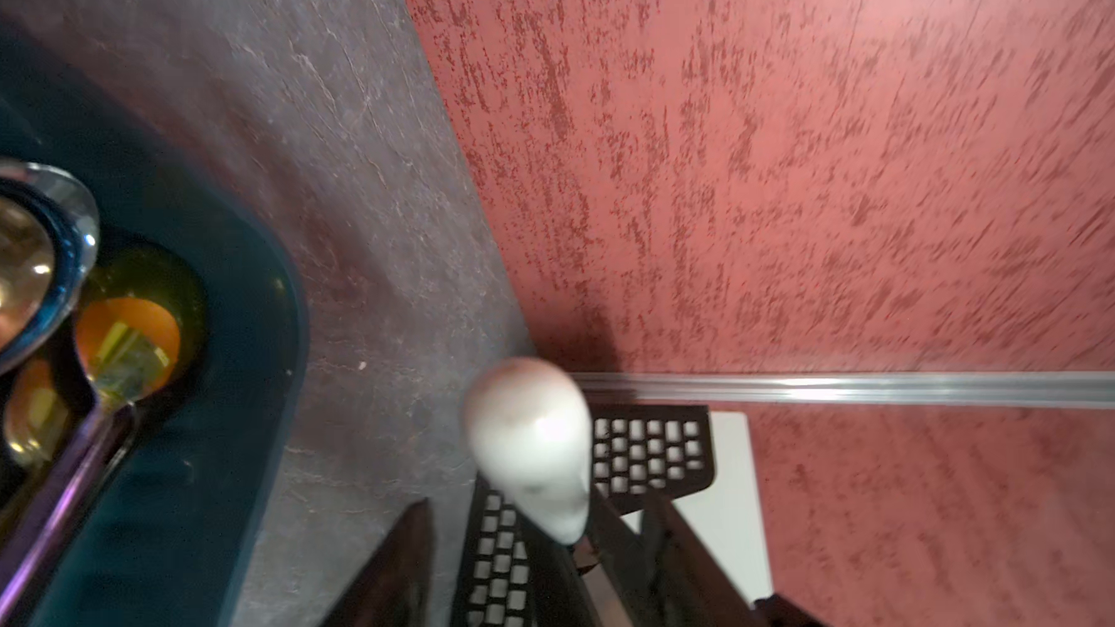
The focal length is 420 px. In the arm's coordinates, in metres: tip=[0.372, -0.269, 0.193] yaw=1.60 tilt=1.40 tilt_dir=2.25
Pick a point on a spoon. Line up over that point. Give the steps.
Spoon: at (140, 321)
Spot straight below the gripper: (62, 483)
Offset right in the image ≈ 0.014 m
Offset up in the image ≈ 0.047 m
Image right, in the arm's axes = (cos(yaw), sin(yaw)) = (cos(1.60), sin(1.60)) = (-0.029, 1.000)
Image up, in the arm's axes = (-sin(yaw), cos(yaw)) = (-1.000, -0.029)
Move = offset right × image right + offset up × image up = 0.014 × (-0.029, 1.000) + 0.047 × (-1.000, -0.029) = (-0.047, 0.013) m
New position = tip + move = (0.372, -0.269) + (-0.047, 0.013) = (0.325, -0.256) m
Length of the move = √((-0.047)² + 0.013²) = 0.049 m
Lined up before the move (within 0.02 m)? 0.049 ≥ 0.02, so no
